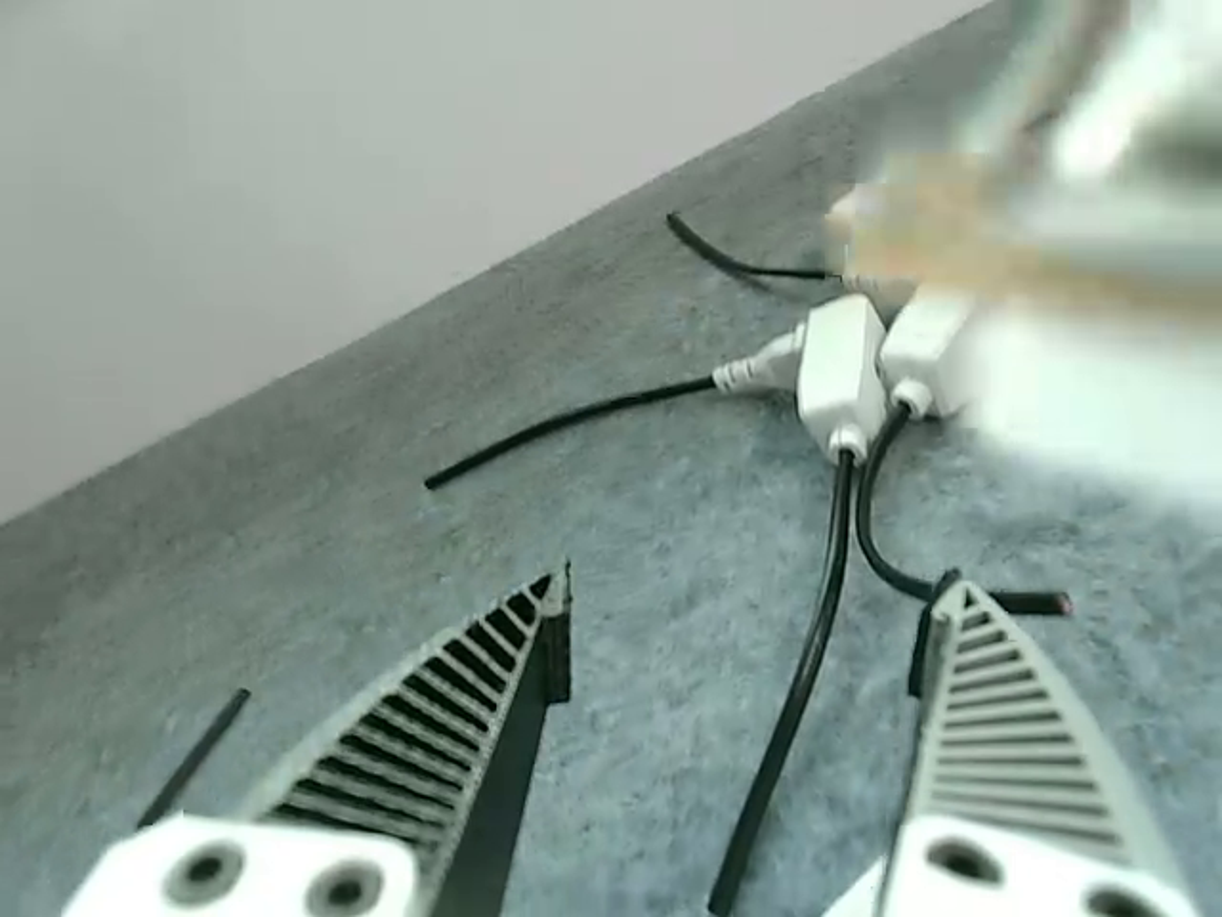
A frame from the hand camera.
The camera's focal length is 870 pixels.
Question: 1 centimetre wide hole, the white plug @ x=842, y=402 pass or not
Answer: No.

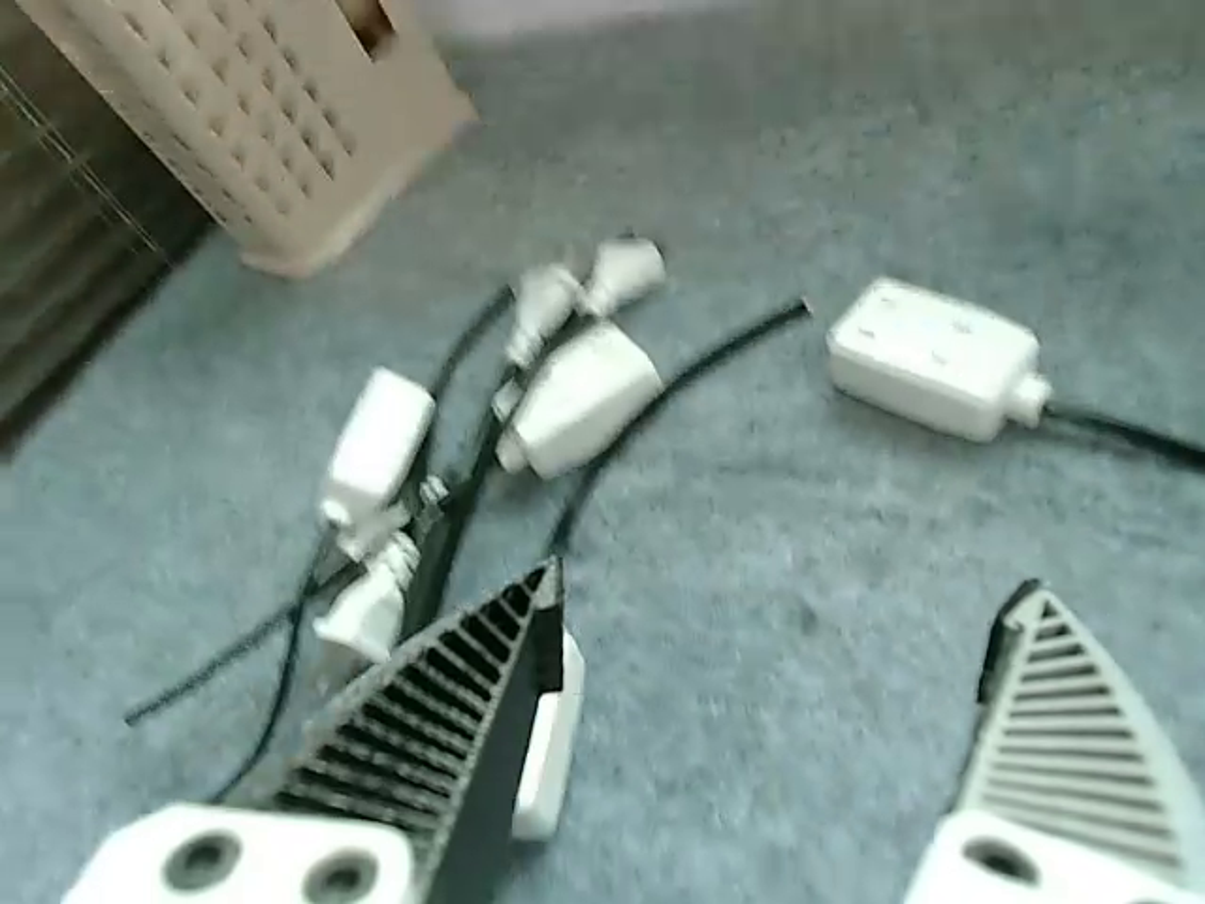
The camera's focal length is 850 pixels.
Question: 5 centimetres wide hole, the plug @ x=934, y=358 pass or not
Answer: Yes.

